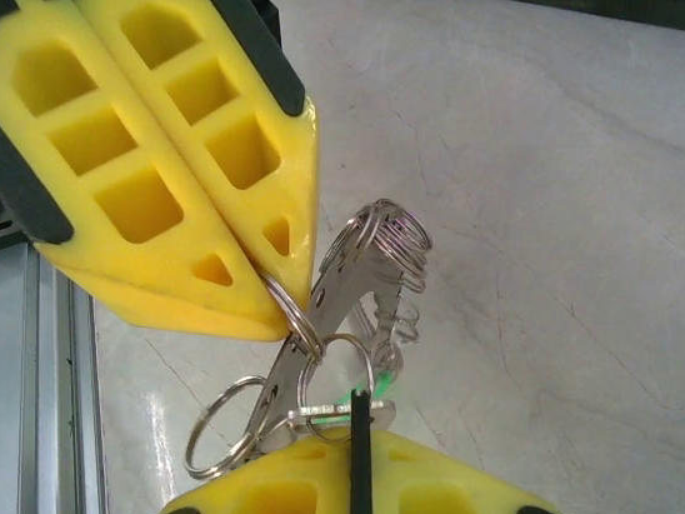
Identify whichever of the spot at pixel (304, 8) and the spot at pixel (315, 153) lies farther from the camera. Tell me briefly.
The spot at pixel (304, 8).
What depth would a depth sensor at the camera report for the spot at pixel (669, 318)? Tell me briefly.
Approximately 10.0 inches.
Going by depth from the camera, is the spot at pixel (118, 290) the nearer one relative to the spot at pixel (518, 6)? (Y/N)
Y.
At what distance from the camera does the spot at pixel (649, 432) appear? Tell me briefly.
It's 8.8 inches away.
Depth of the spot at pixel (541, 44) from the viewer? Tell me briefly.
Looks like 15.5 inches.
